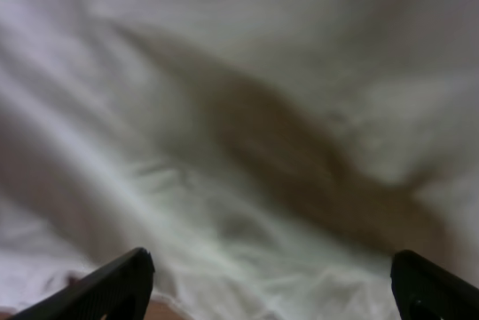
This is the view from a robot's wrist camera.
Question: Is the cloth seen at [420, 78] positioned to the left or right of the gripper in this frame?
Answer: To reach the cloth seen at [420, 78], the hand has to go right.

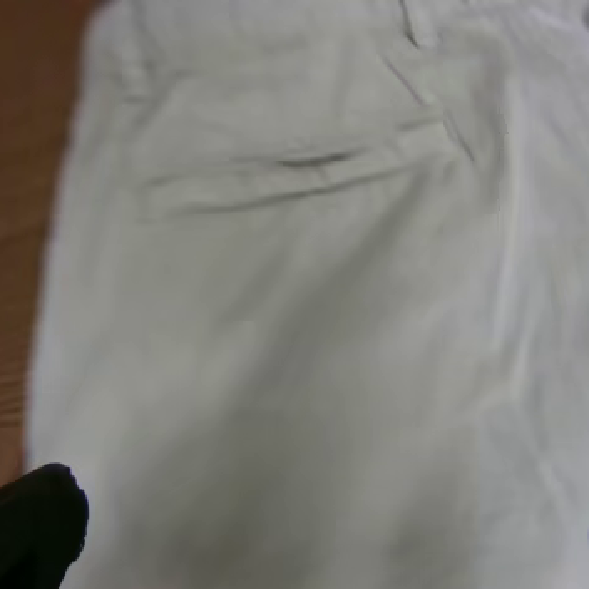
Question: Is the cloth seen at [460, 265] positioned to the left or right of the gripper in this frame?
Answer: To reach the cloth seen at [460, 265], the hand has to go right.

